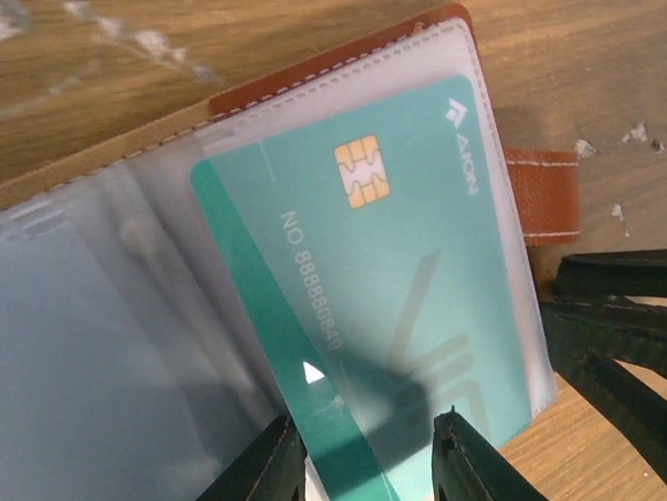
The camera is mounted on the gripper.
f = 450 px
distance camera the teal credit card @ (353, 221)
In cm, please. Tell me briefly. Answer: Close to 7.9 cm.
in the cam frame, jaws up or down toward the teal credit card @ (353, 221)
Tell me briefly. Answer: Head up to aim at the teal credit card @ (353, 221).
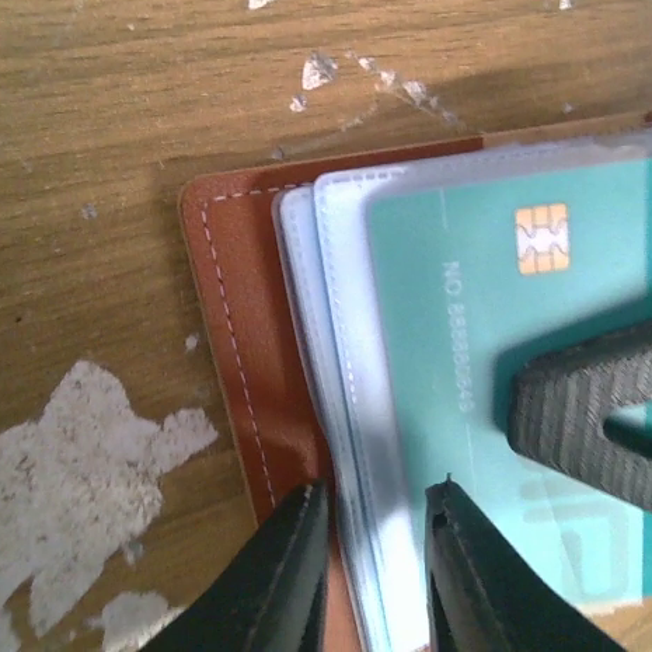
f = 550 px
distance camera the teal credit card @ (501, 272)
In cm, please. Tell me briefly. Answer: Close to 9.0 cm.
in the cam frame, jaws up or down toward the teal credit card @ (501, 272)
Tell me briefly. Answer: Head up to aim at the teal credit card @ (501, 272).
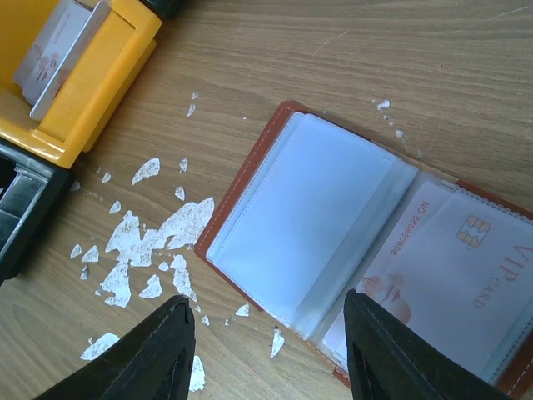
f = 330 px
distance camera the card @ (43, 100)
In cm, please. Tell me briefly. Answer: Close to 20.9 cm.
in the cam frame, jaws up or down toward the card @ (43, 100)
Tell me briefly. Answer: Head up to aim at the card @ (43, 100).
